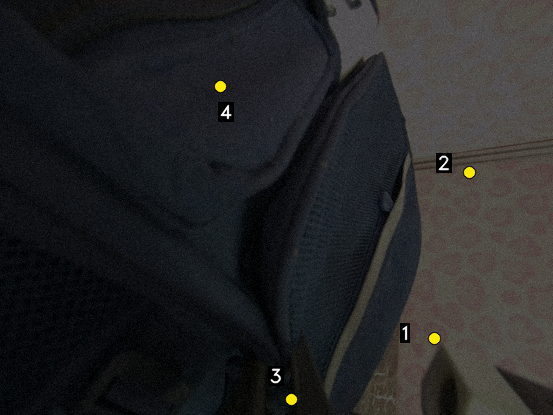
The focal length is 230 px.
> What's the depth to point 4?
6.4 centimetres.
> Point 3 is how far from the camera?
6.3 centimetres.
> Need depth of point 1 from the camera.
66.8 centimetres.
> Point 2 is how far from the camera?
73.4 centimetres.
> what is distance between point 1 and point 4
85.7 centimetres.
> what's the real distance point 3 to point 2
91.7 centimetres.
